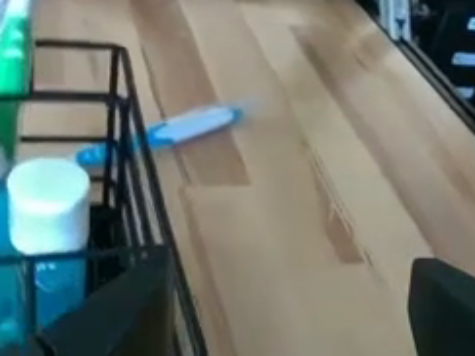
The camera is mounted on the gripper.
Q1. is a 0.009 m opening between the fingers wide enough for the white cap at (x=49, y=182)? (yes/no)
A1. no

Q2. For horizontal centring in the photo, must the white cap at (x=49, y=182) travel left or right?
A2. right

